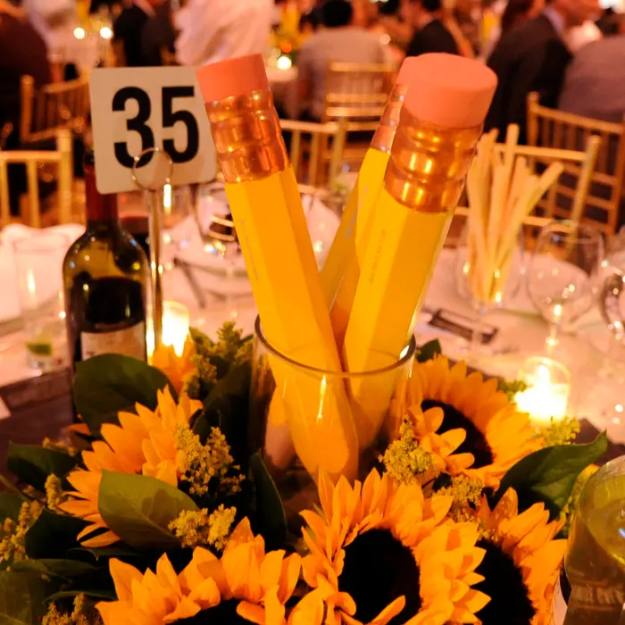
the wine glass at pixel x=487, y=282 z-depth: 126.9 cm.
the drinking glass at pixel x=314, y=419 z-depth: 82.3 cm.
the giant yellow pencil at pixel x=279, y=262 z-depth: 79.6 cm.
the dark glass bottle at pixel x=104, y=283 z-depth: 107.3 cm.
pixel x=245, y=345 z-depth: 94.0 cm.
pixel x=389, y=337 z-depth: 81.2 cm.
